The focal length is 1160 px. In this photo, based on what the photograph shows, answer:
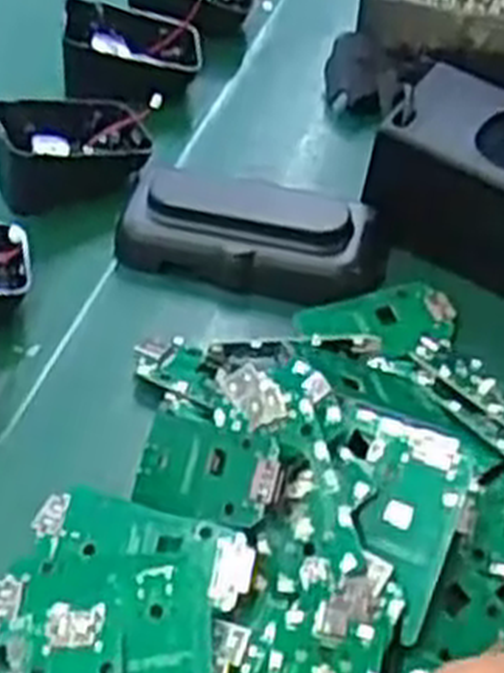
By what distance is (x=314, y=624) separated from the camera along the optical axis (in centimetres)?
35.0

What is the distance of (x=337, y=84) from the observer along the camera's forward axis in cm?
56.6

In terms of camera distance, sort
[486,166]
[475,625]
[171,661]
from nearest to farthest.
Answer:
[171,661], [475,625], [486,166]

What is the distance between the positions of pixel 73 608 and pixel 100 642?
0.059ft

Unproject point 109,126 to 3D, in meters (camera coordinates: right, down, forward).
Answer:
(-0.065, -0.096, 0.527)

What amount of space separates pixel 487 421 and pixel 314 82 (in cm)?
23.4

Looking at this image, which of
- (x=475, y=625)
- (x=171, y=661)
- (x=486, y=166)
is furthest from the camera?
(x=486, y=166)

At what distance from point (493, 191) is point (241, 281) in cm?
10.7

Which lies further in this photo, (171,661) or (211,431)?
(211,431)

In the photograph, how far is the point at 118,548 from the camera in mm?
374

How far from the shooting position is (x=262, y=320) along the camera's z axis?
0.470 m

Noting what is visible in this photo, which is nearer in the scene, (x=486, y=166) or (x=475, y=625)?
(x=475, y=625)

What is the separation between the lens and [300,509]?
1.221 ft

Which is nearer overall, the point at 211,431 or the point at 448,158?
the point at 211,431

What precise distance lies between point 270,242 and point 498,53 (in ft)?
0.581

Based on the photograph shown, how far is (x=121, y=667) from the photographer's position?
33.9 cm

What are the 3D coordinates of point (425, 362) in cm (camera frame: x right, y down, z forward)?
(6.5, 0.9, 43.8)

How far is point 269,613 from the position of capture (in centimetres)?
36.8

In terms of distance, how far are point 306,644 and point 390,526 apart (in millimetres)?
49

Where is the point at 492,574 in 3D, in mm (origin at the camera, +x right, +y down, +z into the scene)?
(78, 77, 386)

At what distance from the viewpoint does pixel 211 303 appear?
474mm

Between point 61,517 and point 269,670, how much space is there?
0.088 metres

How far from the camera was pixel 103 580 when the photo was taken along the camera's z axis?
0.362m
